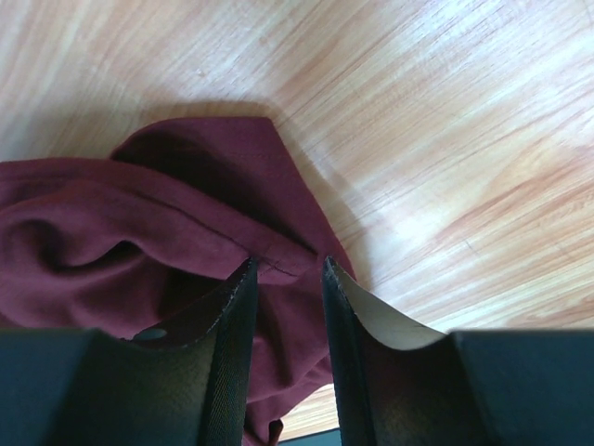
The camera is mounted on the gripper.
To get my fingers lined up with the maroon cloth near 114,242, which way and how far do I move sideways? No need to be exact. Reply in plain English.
Lining my fingers up with the maroon cloth near 114,242 takes a sideways move of 6 centimeters left.
